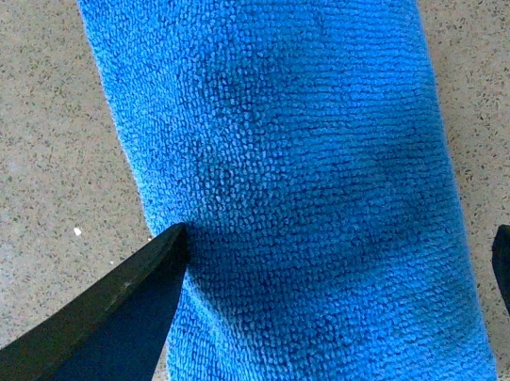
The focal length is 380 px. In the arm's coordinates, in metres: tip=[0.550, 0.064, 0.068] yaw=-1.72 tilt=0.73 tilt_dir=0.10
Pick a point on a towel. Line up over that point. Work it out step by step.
Towel: at (284, 118)
Going straight down, the gripper lands at: (334, 239)
Error right in the picture ≈ -0.009 m
Error up in the picture ≈ 0.029 m
Picture right, in the arm's axes = (cos(yaw), sin(yaw)) = (cos(-1.72), sin(-1.72)) = (-0.149, -0.989)
Picture up, in the arm's axes = (-sin(yaw), cos(yaw)) = (0.989, -0.149)
Move = error right × picture right + error up × picture up = -0.009 × (-0.149, -0.989) + 0.029 × (0.989, -0.149) = (0.030, 0.005) m
New position = tip + move = (0.550, 0.064) + (0.030, 0.005) = (0.580, 0.069) m
Distance to move = √(0.030² + 0.005²) = 0.030 m
Lined up before the move (within 0.02 m)? 0.030 ≥ 0.02, so no
